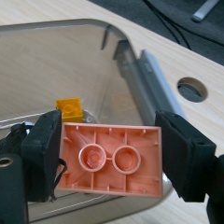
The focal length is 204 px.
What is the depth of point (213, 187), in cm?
6.9
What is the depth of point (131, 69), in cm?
16.5
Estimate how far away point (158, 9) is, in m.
1.500
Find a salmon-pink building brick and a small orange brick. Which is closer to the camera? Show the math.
Salmon-pink building brick: pixel (111, 160), depth ≈ 8.9 cm
Small orange brick: pixel (69, 109), depth ≈ 25.9 cm
Depths: 8.9 < 25.9
Closer: salmon-pink building brick
